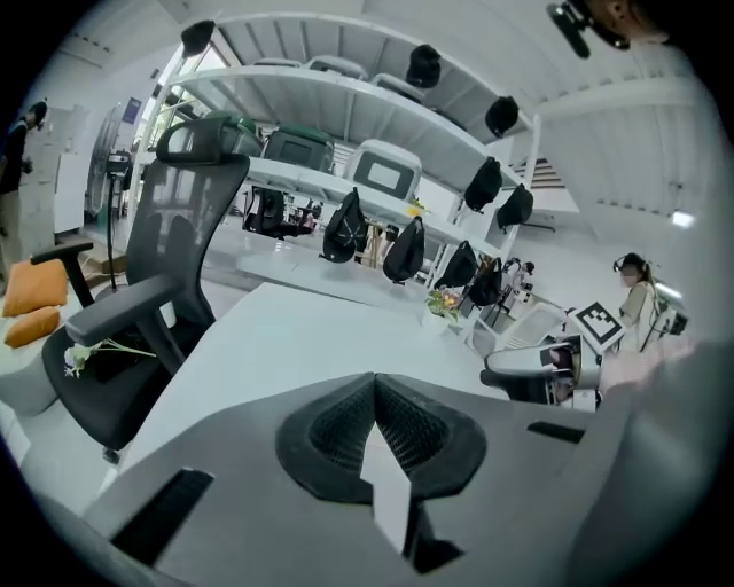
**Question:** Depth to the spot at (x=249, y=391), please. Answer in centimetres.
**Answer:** Roughly 17.8 cm.

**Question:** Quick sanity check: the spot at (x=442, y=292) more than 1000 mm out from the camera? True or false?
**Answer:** False.

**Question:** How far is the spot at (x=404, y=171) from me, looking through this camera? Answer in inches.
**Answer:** Roughly 24.7 in.

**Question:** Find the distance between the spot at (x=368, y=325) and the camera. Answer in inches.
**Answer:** Roughly 17.7 in.

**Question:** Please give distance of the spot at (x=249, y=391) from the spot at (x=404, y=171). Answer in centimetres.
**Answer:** Roughly 83.0 cm.

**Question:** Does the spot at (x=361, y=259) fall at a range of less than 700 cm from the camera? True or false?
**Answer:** True.

